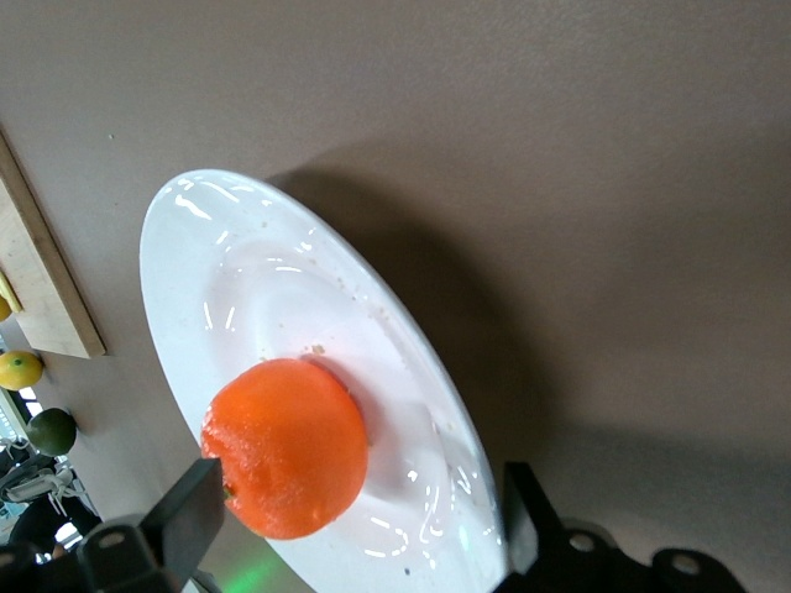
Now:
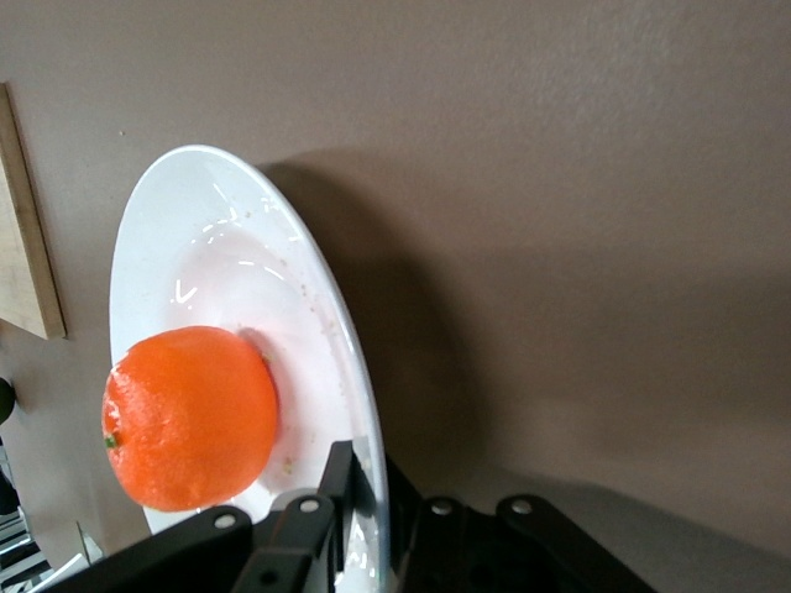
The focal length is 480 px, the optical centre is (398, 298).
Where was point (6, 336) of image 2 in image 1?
[54, 368]
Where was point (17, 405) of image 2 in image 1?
[79, 431]
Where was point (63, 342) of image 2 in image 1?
[105, 359]
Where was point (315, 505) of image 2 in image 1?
on the gripper
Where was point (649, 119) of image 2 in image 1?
out of view
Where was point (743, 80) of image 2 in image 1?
out of view
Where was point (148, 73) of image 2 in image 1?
[124, 68]
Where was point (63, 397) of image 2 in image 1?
[117, 412]
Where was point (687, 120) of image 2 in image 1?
out of view
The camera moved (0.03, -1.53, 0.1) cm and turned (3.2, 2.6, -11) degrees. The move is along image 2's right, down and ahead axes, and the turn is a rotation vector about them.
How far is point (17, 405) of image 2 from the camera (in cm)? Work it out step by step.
Same point in image 1: (79, 431)
Lens distortion: small
Without the rotation = (79, 431) rotated by (-3.2, -2.6, 11) degrees = (19, 396)
Disparity in y = 396 - 405 = -9 px, too small to triangulate
Estimated depth: about 76.8 cm
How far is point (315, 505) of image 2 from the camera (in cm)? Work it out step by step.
Same point in image 1: it moves with the camera, so can't triangulate
Estimated depth: about 11.7 cm
